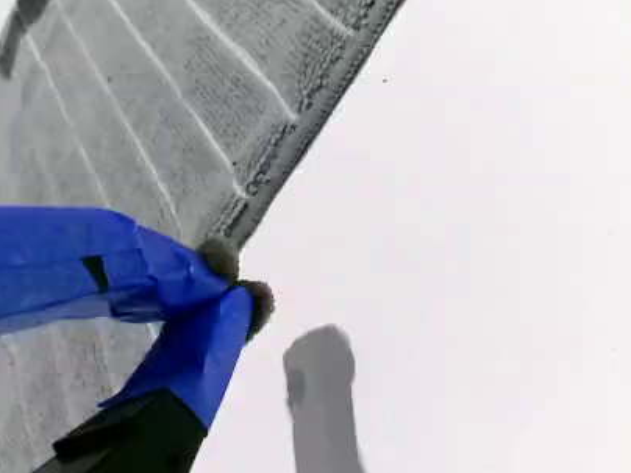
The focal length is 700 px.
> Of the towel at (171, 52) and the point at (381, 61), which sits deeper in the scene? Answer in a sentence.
The towel at (171, 52) is the more distant one.
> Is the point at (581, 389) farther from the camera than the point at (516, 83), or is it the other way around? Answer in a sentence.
My answer is the point at (516, 83).
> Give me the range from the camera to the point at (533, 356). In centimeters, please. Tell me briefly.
Around 11.6 cm.
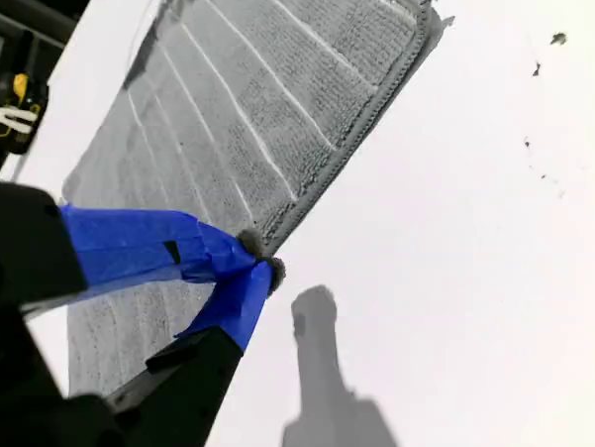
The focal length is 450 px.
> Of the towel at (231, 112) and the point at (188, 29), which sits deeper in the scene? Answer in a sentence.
The point at (188, 29) is the more distant one.
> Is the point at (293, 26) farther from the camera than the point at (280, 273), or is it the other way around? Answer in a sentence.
My answer is the point at (293, 26).
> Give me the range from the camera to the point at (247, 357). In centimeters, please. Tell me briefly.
Around 17.0 cm.
